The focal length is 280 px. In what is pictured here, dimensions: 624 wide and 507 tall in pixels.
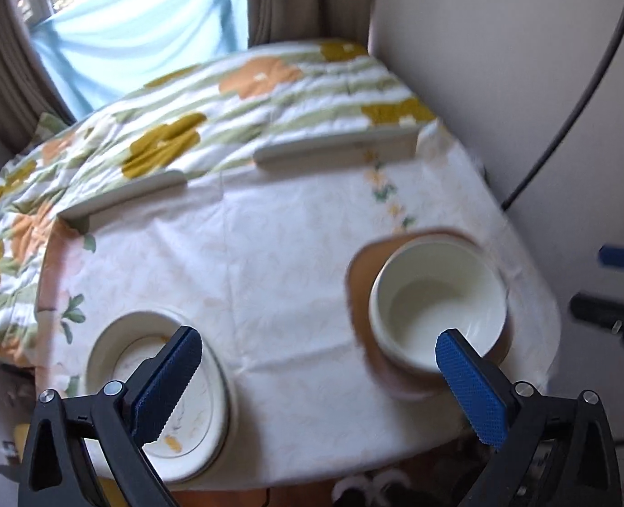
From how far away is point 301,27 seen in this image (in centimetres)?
100.3

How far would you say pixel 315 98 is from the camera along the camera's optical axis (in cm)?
77.0

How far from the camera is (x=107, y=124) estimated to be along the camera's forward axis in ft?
2.486

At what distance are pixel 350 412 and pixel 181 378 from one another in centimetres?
19.9

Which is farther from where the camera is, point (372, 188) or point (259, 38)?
point (259, 38)

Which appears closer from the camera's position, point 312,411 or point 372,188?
point 312,411

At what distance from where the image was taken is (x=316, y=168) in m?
0.376

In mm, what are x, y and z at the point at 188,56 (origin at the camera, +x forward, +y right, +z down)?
(1065, -644, -1009)

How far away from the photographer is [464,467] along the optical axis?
0.613 meters

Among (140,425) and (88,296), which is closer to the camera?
(140,425)

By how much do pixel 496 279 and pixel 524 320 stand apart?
13.2cm

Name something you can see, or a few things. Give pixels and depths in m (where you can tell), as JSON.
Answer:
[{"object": "table", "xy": [274, 268], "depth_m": 0.310}, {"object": "white bowl", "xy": [437, 303], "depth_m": 0.246}, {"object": "black cable", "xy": [566, 130]}, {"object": "brown handled tray", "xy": [359, 281], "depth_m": 0.233}]

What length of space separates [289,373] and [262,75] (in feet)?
3.149

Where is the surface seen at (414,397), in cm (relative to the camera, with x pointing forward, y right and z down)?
(18.4, 7.8, 11.1)

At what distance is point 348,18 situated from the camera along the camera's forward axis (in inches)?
37.95

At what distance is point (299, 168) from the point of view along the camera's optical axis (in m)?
0.375

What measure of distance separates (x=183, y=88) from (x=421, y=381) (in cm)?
112.1

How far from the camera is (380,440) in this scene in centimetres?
21.8
